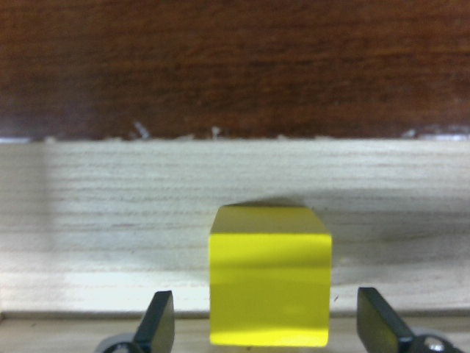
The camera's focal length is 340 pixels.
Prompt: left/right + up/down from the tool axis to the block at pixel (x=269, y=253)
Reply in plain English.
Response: Move 0 cm to the right and 3 cm up to align with the block at pixel (x=269, y=253).

